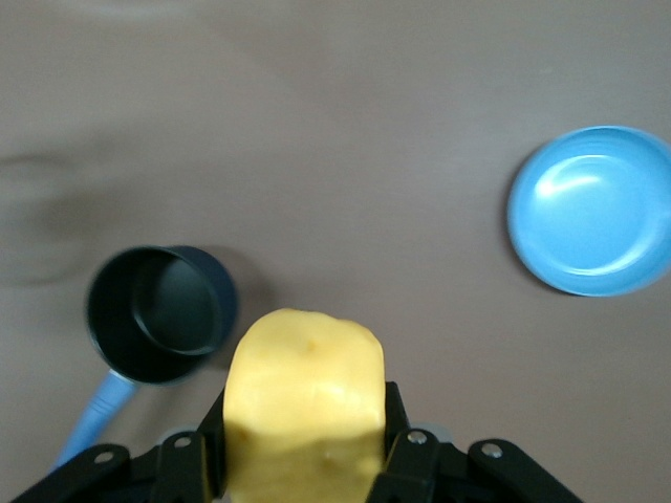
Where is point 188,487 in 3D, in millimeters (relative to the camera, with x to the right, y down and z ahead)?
(-33, 51, 88)

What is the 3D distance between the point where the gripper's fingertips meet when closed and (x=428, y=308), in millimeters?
378

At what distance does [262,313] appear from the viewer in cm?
54.6

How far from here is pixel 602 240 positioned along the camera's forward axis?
483mm

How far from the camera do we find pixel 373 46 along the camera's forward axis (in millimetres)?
500

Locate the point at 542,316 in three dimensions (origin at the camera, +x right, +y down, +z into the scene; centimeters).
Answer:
(25.5, 8.0, 50.4)

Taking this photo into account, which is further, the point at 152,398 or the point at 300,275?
the point at 152,398

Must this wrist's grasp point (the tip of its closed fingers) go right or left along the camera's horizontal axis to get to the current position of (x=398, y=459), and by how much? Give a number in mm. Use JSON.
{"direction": "right", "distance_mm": 26}

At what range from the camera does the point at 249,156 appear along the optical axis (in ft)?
1.74

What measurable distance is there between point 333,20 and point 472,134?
223mm

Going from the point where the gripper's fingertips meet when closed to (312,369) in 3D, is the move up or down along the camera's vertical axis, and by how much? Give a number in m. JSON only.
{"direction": "up", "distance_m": 0.024}

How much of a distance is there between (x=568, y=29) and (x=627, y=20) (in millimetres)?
63

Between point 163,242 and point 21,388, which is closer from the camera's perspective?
point 163,242

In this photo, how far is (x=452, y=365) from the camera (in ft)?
1.71

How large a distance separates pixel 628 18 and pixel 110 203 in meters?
0.69

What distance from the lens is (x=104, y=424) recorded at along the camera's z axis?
0.55m

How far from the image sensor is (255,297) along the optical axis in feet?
1.79

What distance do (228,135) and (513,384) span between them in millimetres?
489

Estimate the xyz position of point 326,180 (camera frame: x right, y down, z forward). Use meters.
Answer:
(-0.015, -0.093, 0.521)

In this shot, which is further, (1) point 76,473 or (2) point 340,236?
(2) point 340,236

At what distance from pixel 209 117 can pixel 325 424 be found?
0.50m

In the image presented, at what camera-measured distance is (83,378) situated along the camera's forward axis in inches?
23.20

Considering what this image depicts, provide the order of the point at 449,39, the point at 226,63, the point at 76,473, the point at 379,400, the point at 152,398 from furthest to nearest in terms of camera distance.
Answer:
the point at 152,398 → the point at 226,63 → the point at 449,39 → the point at 379,400 → the point at 76,473

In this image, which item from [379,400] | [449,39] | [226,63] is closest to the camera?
[379,400]

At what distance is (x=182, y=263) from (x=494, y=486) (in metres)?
0.51

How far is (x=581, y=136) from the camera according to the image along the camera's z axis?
470 mm

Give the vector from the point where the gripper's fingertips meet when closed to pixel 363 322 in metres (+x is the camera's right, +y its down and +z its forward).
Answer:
(0.044, 0.031, 0.368)
